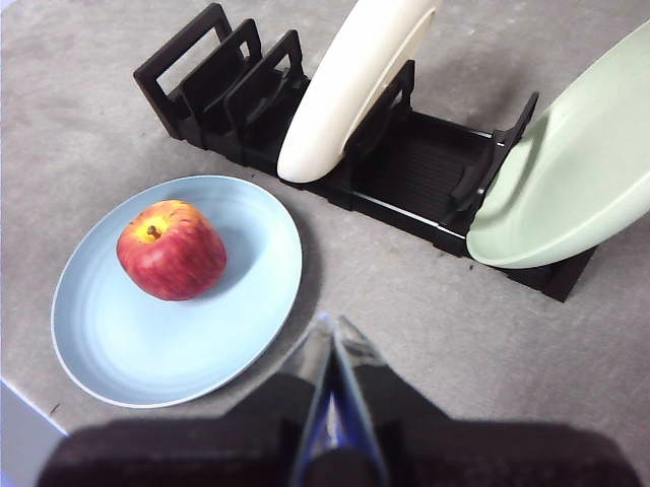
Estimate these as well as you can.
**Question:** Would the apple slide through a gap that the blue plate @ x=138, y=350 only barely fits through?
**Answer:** Yes

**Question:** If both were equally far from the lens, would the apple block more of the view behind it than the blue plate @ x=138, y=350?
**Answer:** No

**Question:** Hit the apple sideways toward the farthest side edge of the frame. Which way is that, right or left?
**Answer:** Right

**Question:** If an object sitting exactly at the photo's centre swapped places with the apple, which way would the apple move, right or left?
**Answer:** Right

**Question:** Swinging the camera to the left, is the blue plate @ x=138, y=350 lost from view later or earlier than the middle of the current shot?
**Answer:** Later

